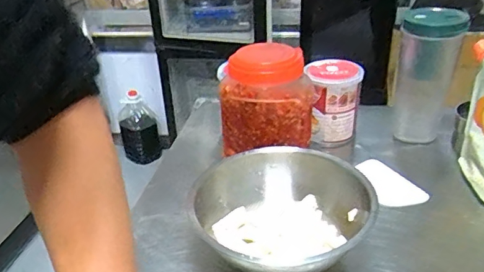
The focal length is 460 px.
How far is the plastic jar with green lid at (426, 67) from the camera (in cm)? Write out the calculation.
Edge pixels: (440, 8), (402, 142)
Real span ≈ 19.6 cm
Span in pixels = √((440 - 402)² + (142 - 8)²) = 139 px
Distance = focal length × real span / span in pixels = 460 × 19.6 / 139 = 64.9 cm
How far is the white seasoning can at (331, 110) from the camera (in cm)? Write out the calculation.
Edge pixels: (336, 59), (324, 151)
Real span ≈ 14.1 cm
Span in pixels = √((336 - 324)² + (151 - 59)²) = 93 px
Distance = focal length × real span / span in pixels = 460 × 14.1 / 93 = 69.7 cm
